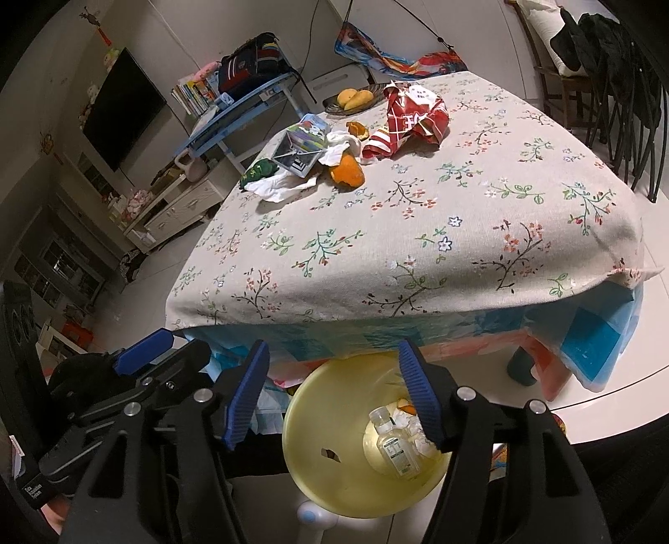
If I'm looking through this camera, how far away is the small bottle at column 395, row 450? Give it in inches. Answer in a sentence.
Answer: The camera sees the small bottle at column 395, row 450 at a depth of 15.0 in.
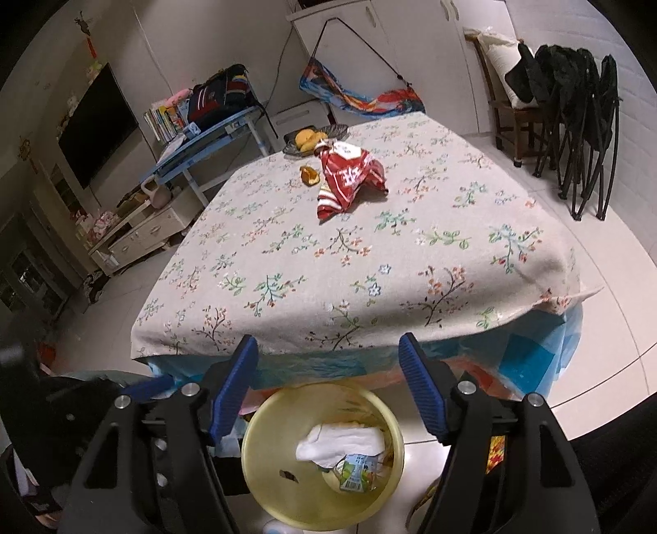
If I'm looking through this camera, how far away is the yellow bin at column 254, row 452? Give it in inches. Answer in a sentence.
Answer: The camera sees the yellow bin at column 254, row 452 at a depth of 11.4 in.
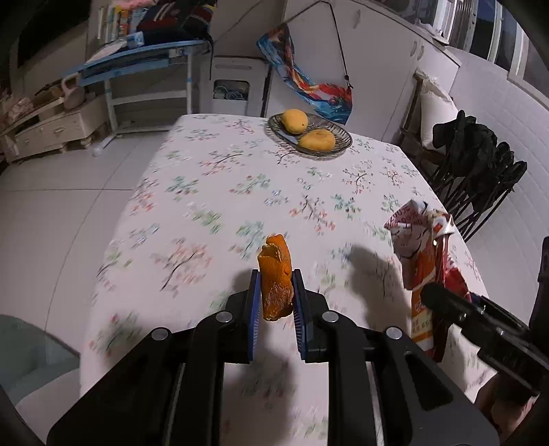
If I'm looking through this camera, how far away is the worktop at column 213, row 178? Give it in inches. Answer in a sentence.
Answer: The camera sees the worktop at column 213, row 178 at a depth of 9.7 in.
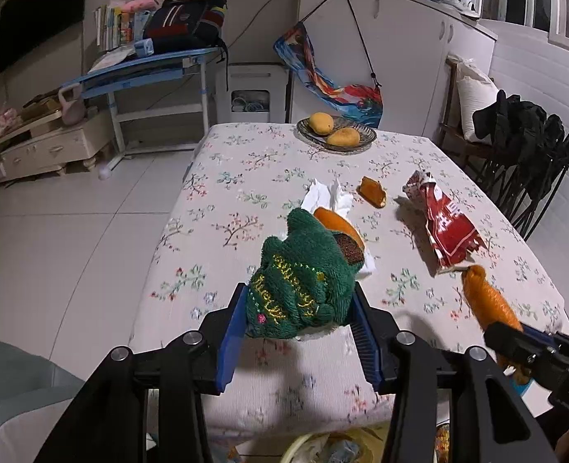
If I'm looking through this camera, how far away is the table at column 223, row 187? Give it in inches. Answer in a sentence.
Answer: The camera sees the table at column 223, row 187 at a depth of 12.6 in.
